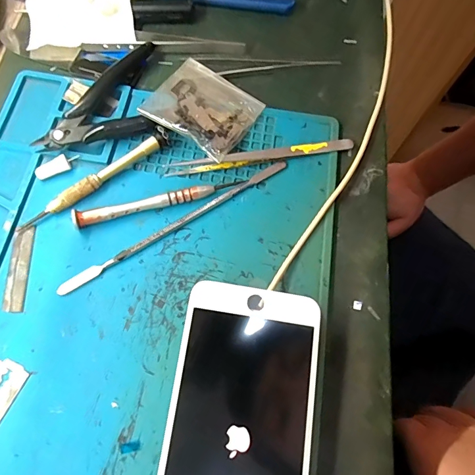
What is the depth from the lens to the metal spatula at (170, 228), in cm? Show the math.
Edge pixels: (57, 293), (284, 160)
Actual size across the view ≈ 17.4 cm
Size in the image = √((284 - 57)² + (293 - 160)²) = 263 px
Focal length ≈ 400 px
Depth = focal length · actual size / size in the image = 400 · 17.4 / 263 = 26.5 cm
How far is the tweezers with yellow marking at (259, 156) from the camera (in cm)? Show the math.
Edge pixels: (164, 174), (354, 143)
Actual size across the view ≈ 13.5 cm
Size in the image = √((354 - 164)² + (174 - 143)²) = 193 px
Depth = focal length · actual size / size in the image = 400 · 13.5 / 193 = 28.0 cm
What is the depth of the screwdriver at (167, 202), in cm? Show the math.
Edge pixels: (72, 217), (241, 183)
Actual size across the view ≈ 11.5 cm
Size in the image = √((241 - 72)² + (217 - 183)²) = 172 px
Depth = focal length · actual size / size in the image = 400 · 11.5 / 172 = 26.7 cm
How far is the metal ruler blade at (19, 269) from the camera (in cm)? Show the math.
Edge pixels: (24, 229), (12, 313)
Actual size across the view ≈ 5.4 cm
Size in the image = √((24 - 12)² + (313 - 229)²) = 85 px
Depth = focal length · actual size / size in the image = 400 · 5.4 / 85 = 25.4 cm
